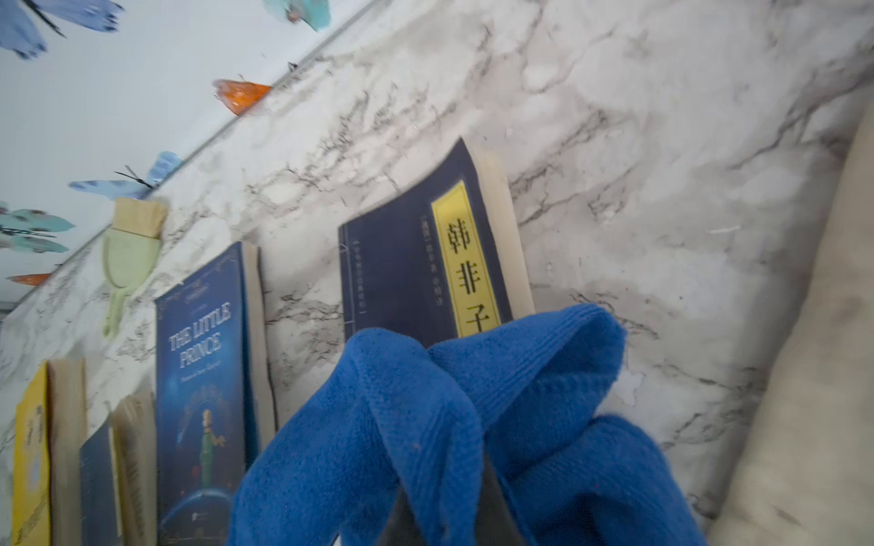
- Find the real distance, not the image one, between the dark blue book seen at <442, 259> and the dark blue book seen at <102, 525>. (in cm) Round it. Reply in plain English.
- Close to 41 cm.
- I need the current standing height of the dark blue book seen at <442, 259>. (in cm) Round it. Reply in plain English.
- It stands 3 cm high.
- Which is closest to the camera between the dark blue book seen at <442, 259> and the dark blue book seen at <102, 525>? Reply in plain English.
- The dark blue book seen at <442, 259> is nearer.
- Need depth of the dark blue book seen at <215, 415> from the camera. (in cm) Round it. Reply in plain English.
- 25 cm, roughly.
